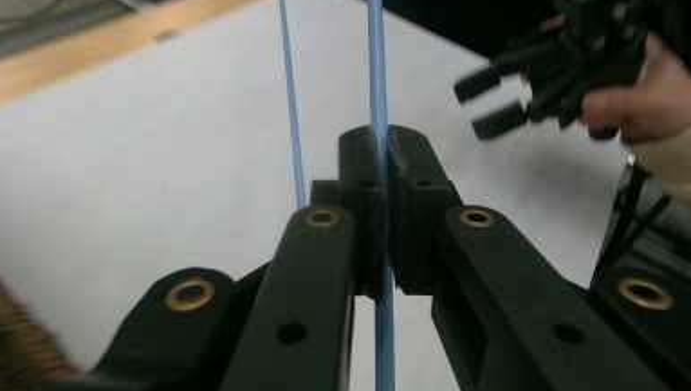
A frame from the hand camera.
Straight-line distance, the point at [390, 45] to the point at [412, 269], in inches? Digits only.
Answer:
18.1
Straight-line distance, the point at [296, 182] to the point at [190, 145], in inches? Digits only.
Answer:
4.0
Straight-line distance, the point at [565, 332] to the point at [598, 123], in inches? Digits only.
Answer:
12.1
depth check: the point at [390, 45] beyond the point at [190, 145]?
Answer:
Yes.
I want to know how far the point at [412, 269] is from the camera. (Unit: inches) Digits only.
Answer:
3.5
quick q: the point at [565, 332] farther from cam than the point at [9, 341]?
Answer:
No.
